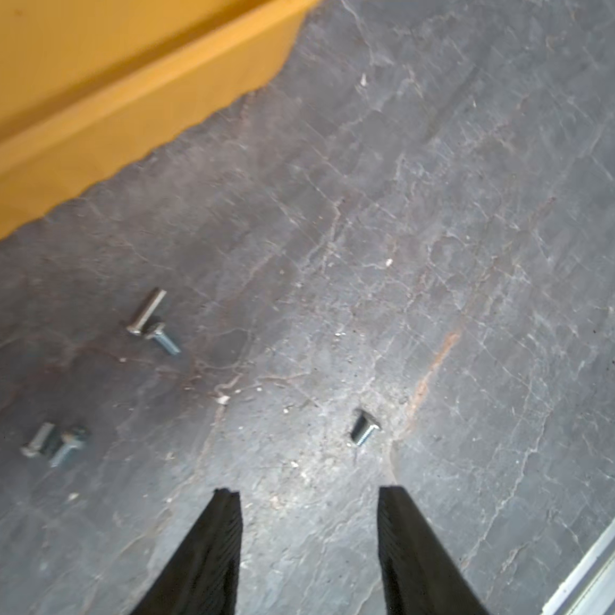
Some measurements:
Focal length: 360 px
Question: Which lies nearer to the arm's fingertips, the small silver screw located at column 74, row 439 or the yellow storage box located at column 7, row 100? Format: JSON
Answer: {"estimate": "small silver screw"}

